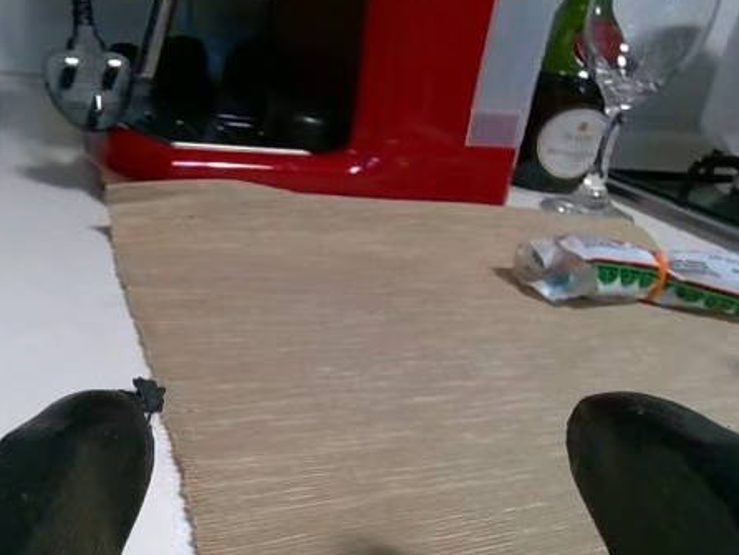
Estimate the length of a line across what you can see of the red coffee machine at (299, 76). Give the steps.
Actual span ≈ 19.1 cm
Edges: (133, 76), (484, 76)
Apparent span = 484 − 133 = 351 px
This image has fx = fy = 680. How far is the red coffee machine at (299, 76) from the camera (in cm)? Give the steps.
Distance = focal length × actual span / apparent span = 680 × 19.1 / 351 = 37.0 cm
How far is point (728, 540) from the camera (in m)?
0.068
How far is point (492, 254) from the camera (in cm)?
36.5
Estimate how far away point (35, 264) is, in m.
0.293
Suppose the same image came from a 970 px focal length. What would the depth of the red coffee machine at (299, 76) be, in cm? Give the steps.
Distance = focal length × actual span / apparent span = 970 × 19.1 / 351 = 52.8 cm
